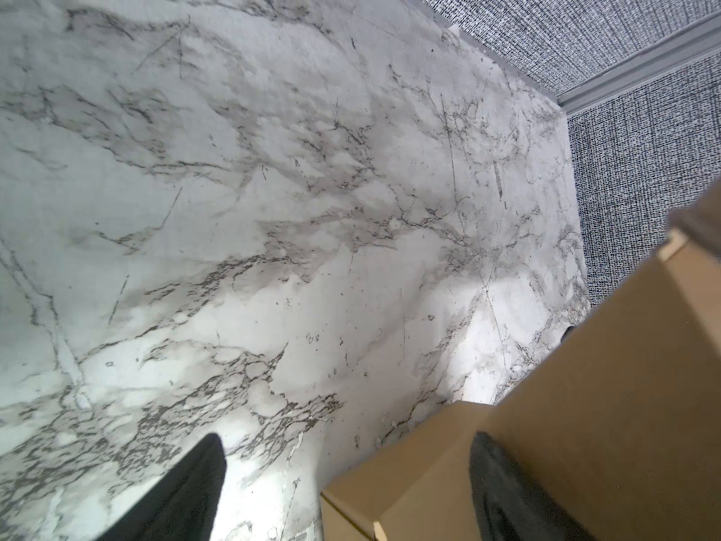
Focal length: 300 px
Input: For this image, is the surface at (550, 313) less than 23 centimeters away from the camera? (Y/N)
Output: N
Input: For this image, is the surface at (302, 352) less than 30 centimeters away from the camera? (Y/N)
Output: Y
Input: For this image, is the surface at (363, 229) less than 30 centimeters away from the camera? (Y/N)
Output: Y
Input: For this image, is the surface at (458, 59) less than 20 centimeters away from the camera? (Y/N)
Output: N
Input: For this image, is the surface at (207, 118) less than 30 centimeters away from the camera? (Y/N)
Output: Y
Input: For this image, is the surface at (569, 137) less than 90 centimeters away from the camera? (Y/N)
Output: Y
